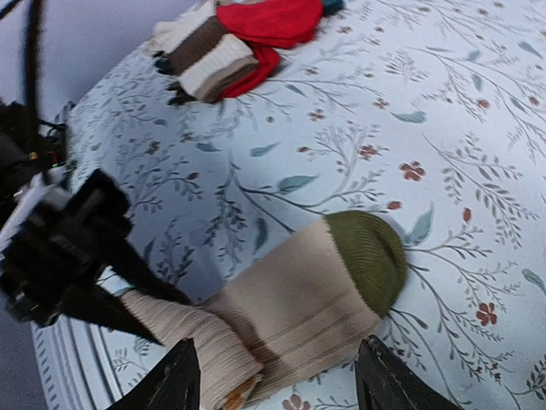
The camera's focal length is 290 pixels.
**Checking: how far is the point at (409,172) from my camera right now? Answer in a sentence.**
Measured from the camera, the point at (409,172) is 7.2 inches away.

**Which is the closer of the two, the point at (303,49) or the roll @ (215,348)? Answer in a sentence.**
Checking the point at (303,49) against the roll @ (215,348), the one with less depth is the roll @ (215,348).

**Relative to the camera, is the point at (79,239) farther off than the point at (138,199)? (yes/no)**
No.

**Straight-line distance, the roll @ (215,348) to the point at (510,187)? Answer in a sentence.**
Measured point to point, the roll @ (215,348) and the point at (510,187) are 8.1 inches apart.

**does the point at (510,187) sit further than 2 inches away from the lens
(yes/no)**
Yes.

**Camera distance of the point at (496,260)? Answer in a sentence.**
In this image, the depth of the point at (496,260) is roughly 5.4 inches.

